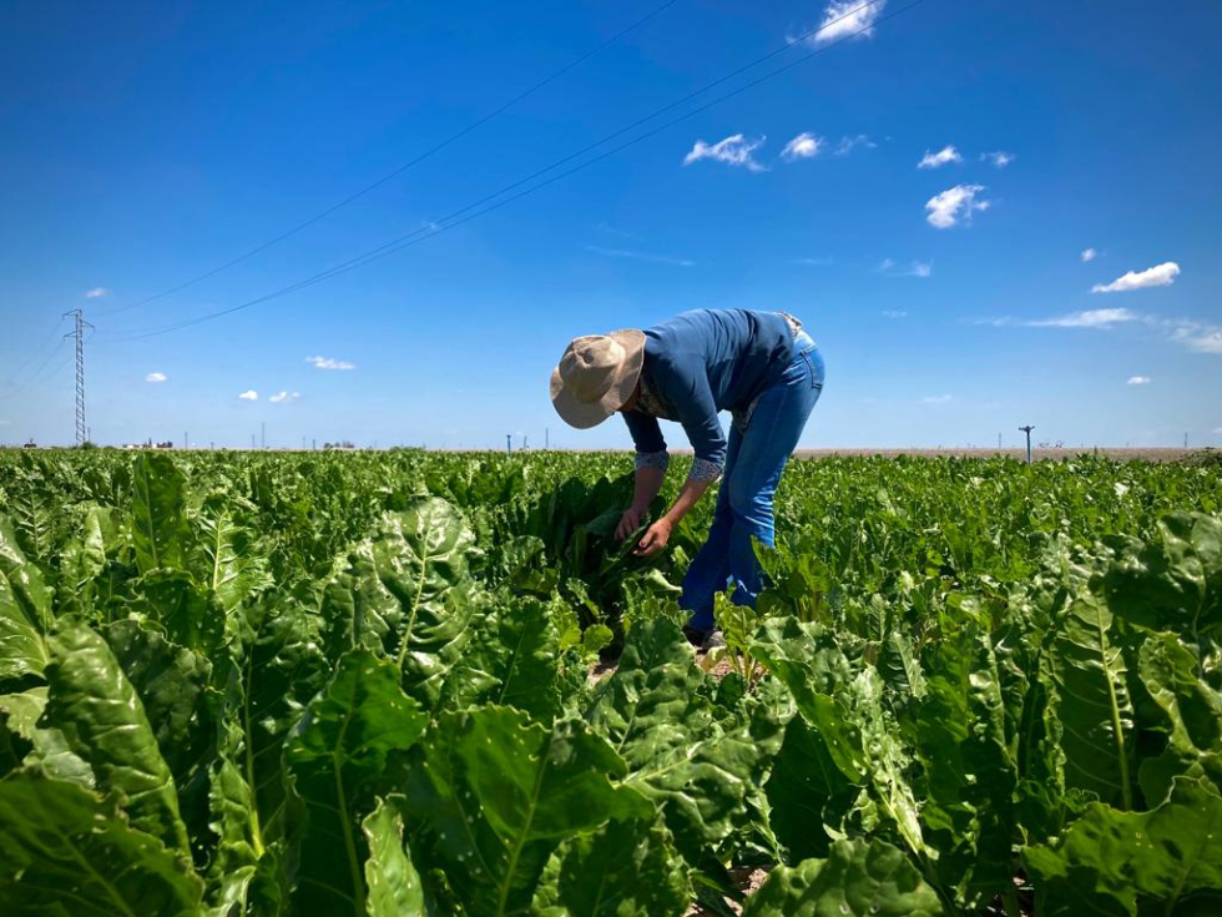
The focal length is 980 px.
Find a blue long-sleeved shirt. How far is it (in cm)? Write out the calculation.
Position in the image: (706, 376)
Endpoints: (635, 443), (778, 312)
Size in the image = sqrt((778 - 635)^2 + (443 - 312)^2) = 194 px
True size ≈ 58.6 cm
Distance = focal length * true size / size in the image = 980 * 58.6 / 194 = 296.0 cm
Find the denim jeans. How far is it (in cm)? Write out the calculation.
Position in the image: (753, 487)
Endpoints: (698, 629), (808, 337)
Size in the image = sqrt((808 - 698)^2 + (629 - 337)^2) = 312 px
True size ≈ 97.9 cm
Distance = focal length * true size / size in the image = 980 * 97.9 / 312 = 307.5 cm
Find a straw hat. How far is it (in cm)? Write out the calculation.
Position in the image: (596, 377)
Endpoints: (561, 417), (637, 331)
Size in the image = sqrt((637 - 561)^2 + (417 - 331)^2) = 115 px
True size ≈ 32.7 cm
Distance = focal length * true size / size in the image = 980 * 32.7 / 115 = 278.7 cm
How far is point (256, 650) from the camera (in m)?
1.16
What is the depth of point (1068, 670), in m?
1.25
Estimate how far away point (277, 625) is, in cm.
116.9
